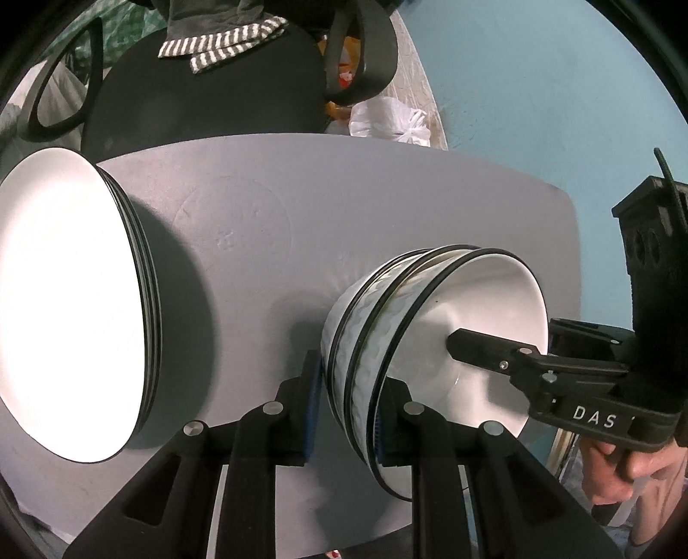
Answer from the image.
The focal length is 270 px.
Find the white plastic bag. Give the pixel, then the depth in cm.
column 391, row 121, 50.9 cm
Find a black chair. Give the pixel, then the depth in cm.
column 207, row 99, 29.9 cm
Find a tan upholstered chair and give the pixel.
Can't see any tan upholstered chair
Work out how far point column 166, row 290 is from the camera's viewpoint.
Approx. 12.6 cm
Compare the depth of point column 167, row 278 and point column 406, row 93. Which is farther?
Point column 406, row 93
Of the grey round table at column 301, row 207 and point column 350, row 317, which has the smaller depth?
Point column 350, row 317
